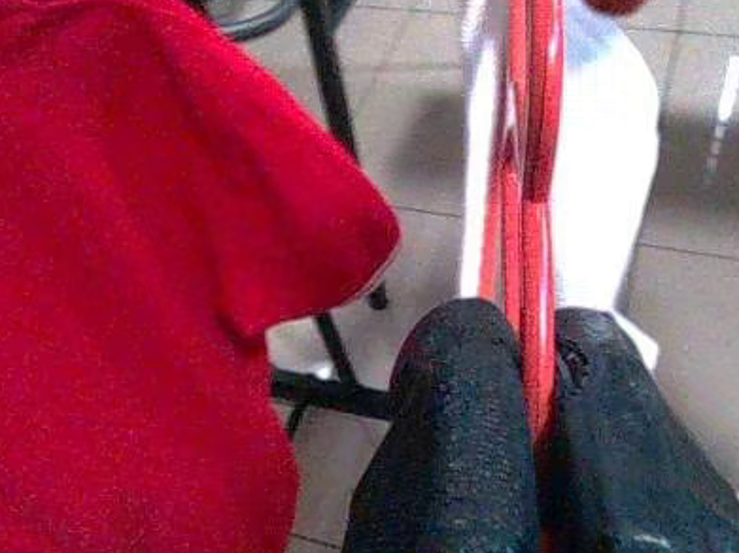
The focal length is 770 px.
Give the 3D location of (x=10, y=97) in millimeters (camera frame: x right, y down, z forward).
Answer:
(-152, -76, 342)

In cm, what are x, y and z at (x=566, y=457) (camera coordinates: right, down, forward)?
(1.7, 1.6, 6.6)

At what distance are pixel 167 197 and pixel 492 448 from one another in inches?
14.29

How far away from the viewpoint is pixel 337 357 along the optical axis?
970mm

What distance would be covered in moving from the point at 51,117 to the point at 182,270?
111 mm

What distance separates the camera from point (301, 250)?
437 millimetres

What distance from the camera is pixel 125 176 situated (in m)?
0.390

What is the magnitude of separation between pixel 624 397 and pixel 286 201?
14.10 inches

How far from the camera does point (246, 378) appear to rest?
0.491 m

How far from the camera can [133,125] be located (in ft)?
1.236

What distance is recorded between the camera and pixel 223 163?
40.2 centimetres

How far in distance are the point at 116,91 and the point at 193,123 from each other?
38mm

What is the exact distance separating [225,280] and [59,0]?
6.88 inches

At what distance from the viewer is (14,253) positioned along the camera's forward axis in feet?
1.248

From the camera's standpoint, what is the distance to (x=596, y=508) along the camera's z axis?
0.195ft

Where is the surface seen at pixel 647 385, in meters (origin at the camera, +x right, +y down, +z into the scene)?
(0.029, 0.011, 0.077)

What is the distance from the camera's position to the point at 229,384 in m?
0.479

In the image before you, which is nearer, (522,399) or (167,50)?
(522,399)

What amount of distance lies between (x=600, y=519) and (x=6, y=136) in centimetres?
35.0

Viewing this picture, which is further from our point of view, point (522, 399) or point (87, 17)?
point (87, 17)
